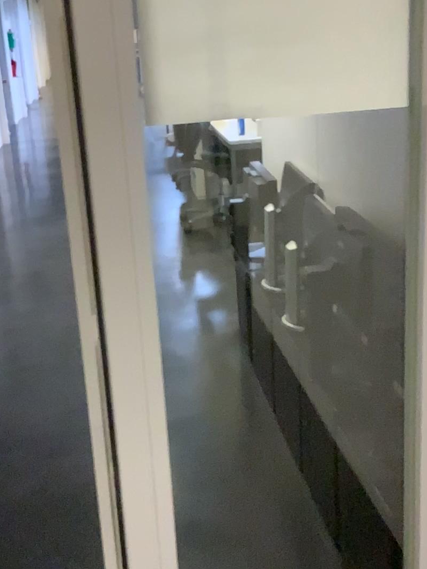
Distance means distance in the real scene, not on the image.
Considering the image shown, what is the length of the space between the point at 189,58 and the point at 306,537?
2.03 metres

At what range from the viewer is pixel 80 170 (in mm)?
914

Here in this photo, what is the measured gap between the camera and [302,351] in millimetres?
3027

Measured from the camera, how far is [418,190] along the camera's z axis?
0.97m

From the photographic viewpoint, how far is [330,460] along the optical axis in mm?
2801

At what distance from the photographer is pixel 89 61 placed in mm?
871

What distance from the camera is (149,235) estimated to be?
93cm

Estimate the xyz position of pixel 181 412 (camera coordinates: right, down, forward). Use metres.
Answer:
(-0.13, 0.52, 3.51)

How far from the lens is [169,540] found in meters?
1.05

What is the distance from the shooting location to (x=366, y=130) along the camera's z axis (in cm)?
266

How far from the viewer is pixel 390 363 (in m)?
2.31

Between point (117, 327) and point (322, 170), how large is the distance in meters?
2.33

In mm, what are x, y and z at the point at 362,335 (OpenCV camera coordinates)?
(423, 145, 2449)

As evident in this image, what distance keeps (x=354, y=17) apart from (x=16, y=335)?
3.72 metres

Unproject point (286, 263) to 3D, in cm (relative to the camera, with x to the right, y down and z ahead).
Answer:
(29, -9, 350)
